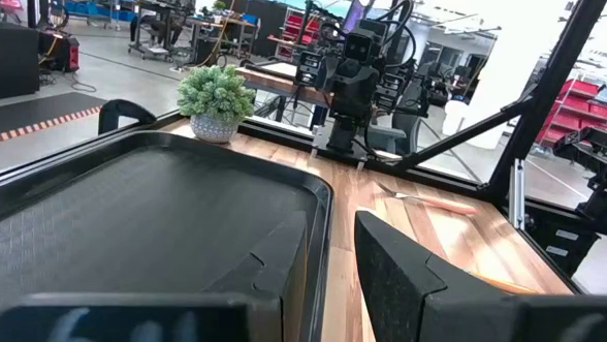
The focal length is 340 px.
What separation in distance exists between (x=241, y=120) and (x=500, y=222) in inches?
21.26

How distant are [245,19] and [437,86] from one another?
3.729m

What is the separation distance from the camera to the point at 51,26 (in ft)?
13.448

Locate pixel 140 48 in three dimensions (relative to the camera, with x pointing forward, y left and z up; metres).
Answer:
(4.947, 2.426, 1.834)

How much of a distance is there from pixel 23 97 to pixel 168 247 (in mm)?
3507

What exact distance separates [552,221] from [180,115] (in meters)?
0.851

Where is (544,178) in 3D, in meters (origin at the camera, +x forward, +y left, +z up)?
(3.759, -2.741, -0.082)

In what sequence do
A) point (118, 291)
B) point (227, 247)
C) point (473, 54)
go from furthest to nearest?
point (473, 54) > point (227, 247) > point (118, 291)

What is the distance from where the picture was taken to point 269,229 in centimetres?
42.4

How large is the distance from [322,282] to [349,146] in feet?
1.490

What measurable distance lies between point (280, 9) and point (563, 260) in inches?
178.33

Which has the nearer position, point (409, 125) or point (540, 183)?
point (409, 125)

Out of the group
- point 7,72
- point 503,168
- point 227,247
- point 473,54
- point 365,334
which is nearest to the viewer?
point 365,334

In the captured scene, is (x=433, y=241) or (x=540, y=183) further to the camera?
(x=540, y=183)

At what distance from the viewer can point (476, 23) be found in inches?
155.53

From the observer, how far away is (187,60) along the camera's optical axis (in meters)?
4.977

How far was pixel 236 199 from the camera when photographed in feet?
1.549

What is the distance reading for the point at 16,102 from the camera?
2733 mm

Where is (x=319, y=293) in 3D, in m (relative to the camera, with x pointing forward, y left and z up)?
(0.314, -0.015, -0.115)

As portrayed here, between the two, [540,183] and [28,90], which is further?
[540,183]

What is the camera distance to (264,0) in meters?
4.499

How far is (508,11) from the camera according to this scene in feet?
12.244

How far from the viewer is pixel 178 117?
0.719 meters
